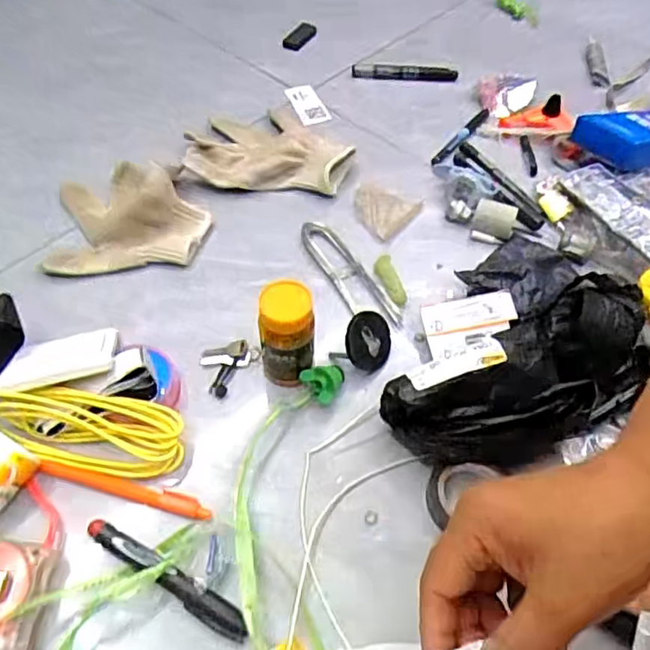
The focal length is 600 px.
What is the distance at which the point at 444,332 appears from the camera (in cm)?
52.6

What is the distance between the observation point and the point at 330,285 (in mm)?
584

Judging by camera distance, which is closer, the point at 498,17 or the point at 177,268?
the point at 177,268

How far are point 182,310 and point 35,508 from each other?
207 mm

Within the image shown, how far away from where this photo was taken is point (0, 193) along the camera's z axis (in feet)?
2.14

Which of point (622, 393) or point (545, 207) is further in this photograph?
point (545, 207)

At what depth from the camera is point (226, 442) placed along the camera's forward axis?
480mm

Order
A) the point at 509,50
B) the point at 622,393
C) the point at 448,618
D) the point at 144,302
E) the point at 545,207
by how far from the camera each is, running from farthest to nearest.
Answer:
the point at 509,50 → the point at 545,207 → the point at 144,302 → the point at 622,393 → the point at 448,618

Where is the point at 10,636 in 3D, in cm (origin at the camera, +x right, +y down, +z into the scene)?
(-19.5, 19.3, 36.9)

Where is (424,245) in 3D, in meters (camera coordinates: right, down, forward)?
(0.104, -0.082, 0.620)

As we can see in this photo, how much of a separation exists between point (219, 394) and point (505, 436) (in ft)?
0.77

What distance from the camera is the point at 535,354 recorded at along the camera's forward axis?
0.46m

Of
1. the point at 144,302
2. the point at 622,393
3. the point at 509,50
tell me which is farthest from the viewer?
the point at 509,50

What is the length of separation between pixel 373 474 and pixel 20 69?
69.8cm

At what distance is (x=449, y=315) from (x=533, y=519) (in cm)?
29.6

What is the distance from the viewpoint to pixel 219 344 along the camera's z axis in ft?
1.77

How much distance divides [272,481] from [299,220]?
0.29 m

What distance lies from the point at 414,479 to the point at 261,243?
28.7cm

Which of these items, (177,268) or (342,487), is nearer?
(342,487)

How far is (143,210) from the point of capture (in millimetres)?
587

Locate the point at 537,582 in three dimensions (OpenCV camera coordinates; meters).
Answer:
(0.087, 0.106, 0.245)

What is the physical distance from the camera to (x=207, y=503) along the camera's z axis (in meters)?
0.45

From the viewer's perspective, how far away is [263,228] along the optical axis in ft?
2.04
